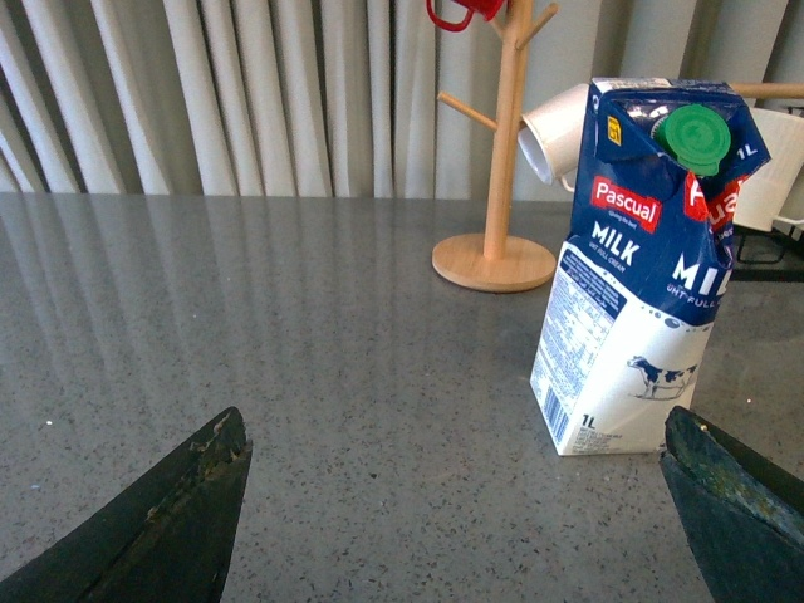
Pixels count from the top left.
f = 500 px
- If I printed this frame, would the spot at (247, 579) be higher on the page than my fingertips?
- No.
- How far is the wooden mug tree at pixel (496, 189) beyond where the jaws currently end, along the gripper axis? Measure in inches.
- 15.7 in along the approach axis.
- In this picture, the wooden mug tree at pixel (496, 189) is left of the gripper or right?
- Right, I think.
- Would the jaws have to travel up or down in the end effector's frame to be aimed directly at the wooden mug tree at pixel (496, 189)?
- It's down in the gripper's frame.
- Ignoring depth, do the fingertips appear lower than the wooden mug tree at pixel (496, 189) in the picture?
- Yes.
